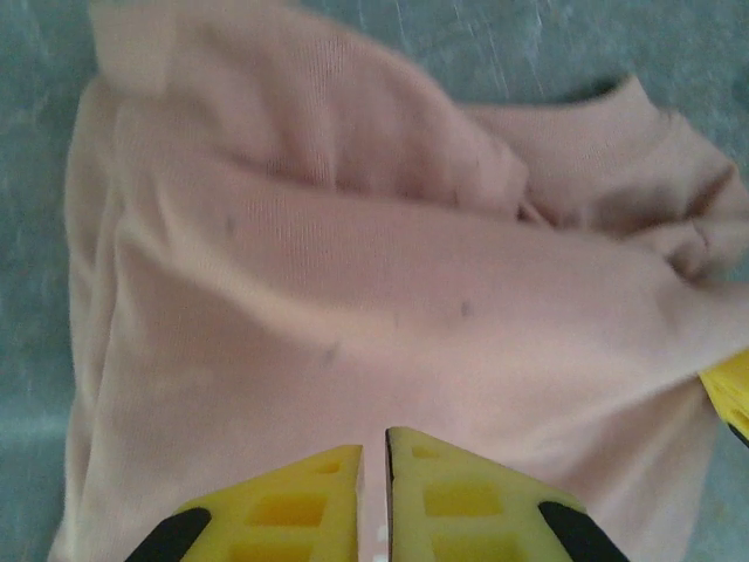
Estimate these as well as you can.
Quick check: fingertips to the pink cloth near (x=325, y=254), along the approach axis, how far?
Roughly 29 millimeters.
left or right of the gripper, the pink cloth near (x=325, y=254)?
For the pink cloth near (x=325, y=254), it's left.
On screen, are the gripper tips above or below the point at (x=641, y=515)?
In the image, the gripper tips are above the point at (x=641, y=515).
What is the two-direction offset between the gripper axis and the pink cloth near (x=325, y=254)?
It's 11 millimeters to the left and 32 millimeters up in the gripper's frame.
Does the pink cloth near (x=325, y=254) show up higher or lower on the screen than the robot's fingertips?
The pink cloth near (x=325, y=254) is higher in the picture.
